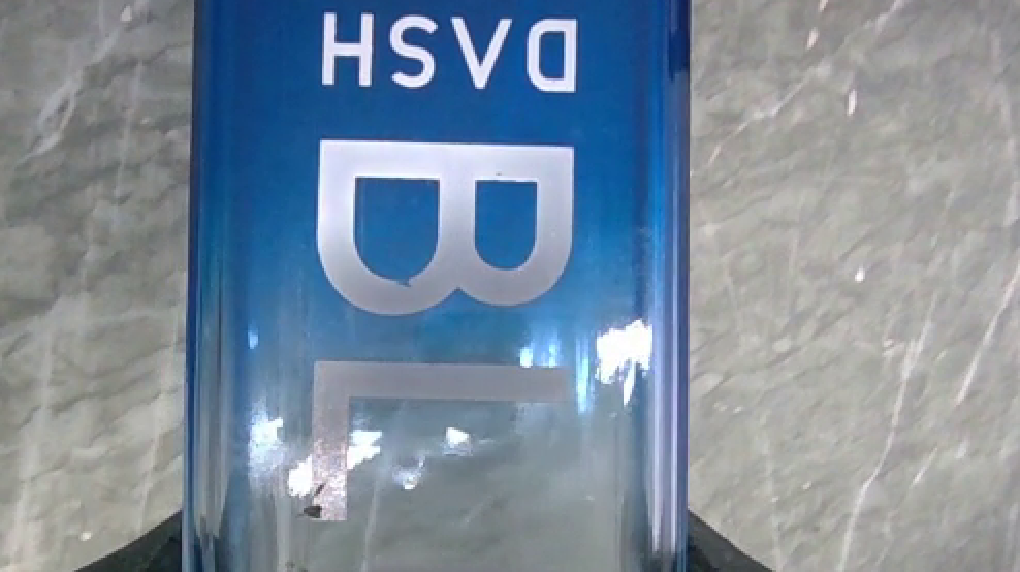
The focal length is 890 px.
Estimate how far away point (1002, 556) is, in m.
0.46
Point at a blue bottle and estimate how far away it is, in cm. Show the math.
Location: (438, 327)
Edges: (190, 388), (681, 392)
Apparent size = √((681 − 190)² + (392 − 388)²) = 491 px
Actual size ≈ 5.6 cm
Depth = focal length × actual size ÷ apparent size = 890 × 5.6 ÷ 491 = 10.2 cm
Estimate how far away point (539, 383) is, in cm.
10.1
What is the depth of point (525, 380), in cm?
10.1
